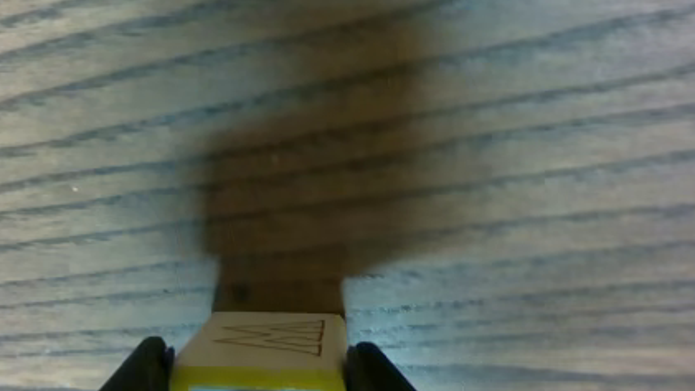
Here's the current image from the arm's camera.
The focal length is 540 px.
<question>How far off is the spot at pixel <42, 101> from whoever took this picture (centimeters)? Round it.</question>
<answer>10 centimeters</answer>
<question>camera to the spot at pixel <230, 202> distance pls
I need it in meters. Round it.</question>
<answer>0.11 meters</answer>
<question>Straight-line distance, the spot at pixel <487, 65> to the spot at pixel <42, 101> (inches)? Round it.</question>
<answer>4 inches</answer>
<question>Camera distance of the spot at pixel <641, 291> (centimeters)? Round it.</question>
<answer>12 centimeters</answer>
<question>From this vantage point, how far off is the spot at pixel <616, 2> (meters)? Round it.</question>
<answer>0.10 meters</answer>
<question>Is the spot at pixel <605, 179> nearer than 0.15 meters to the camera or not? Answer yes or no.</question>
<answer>yes</answer>
